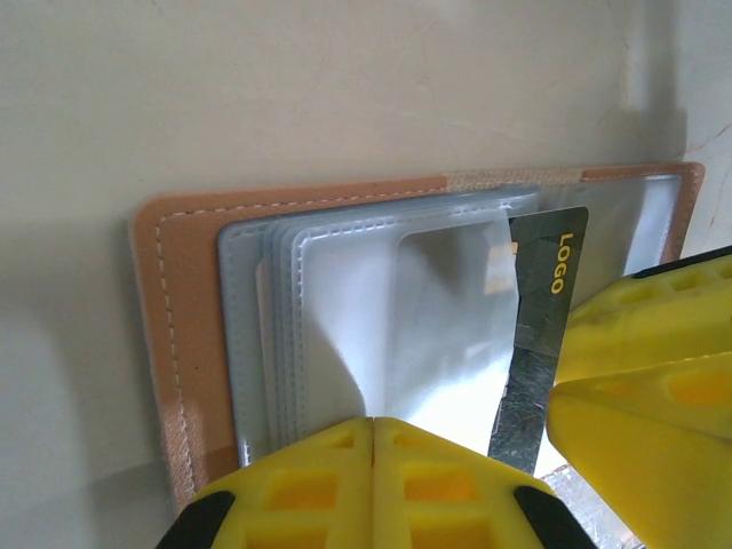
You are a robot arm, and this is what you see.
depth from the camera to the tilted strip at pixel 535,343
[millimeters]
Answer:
It's 111 millimeters away.
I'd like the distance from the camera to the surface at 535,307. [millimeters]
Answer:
That's 106 millimeters.
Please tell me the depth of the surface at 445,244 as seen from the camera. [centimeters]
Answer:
Roughly 8.6 centimeters from the viewpoint.
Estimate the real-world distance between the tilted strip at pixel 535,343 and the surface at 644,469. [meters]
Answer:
Estimated: 0.037 meters.
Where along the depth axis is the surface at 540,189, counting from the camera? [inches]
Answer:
Maybe 4.1 inches.
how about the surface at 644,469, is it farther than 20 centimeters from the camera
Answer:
No
